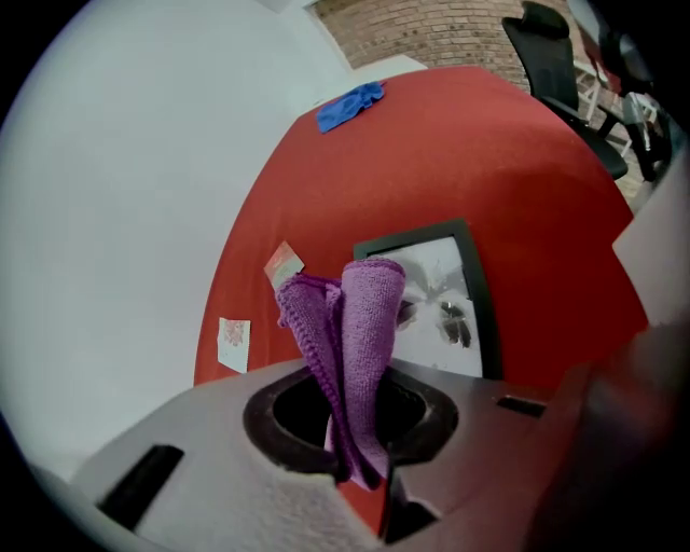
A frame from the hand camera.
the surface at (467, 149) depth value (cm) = 16.1
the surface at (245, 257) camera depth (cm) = 30.1
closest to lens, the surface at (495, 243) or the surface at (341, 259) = surface at (495, 243)
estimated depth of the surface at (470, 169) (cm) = 15.1
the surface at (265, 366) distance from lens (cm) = 18.9
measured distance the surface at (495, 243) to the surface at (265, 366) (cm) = 29.8
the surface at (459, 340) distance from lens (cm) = 10.4
